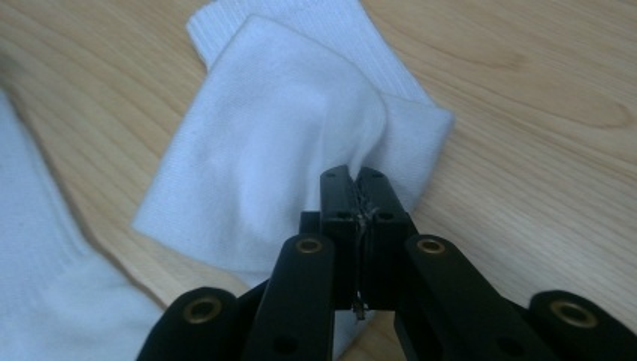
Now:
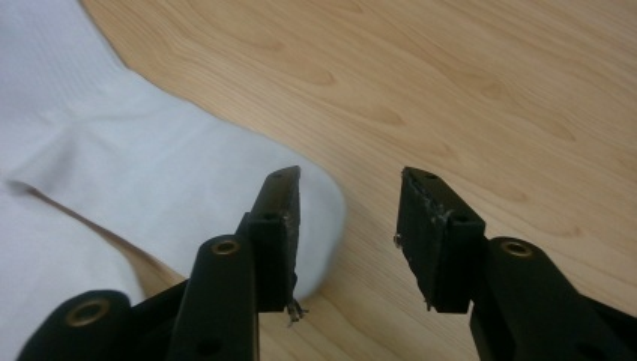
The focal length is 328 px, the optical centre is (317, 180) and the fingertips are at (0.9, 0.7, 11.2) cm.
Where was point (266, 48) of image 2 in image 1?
[498, 67]
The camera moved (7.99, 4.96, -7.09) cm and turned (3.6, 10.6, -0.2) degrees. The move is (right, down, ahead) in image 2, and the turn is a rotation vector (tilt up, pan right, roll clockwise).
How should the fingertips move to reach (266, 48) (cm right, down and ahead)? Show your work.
Same point in image 1: (498, 67)
Lens distortion: small
Corrected for the turn = (498, 67) rotated by (-3.6, -10.6, 0.2) degrees = (423, 98)
Disparity in x = 423 - 266 = 157 px
Pixels from centre = 423 - 317 = 106 px
Depth = (focal length * move right - pixels from centre * move ahead) / disparity = (328 * 7.99 - 106 * (-7.09)) / 157 = (2620.72 - (-751.54)) / 157 = 3372.26 / 157 = 21.5 cm
Right of the camera = (x - centre x) * depth / focal length = (266 - 317) * 21.5 / 328 = -3.3 cm
Down from the camera = (y - centre y) * depth / focal length = (48 - 180) * 21.5 / 328 = -8.7 cm
Offset = (right, down, depth) - fingertips = (-3.3, -8.7, 21.5) - (0.9, 0.7, 11.2) = (-4.2, -9.4, 10.3) cm
If I closed now, would that point be between the fingertips? no
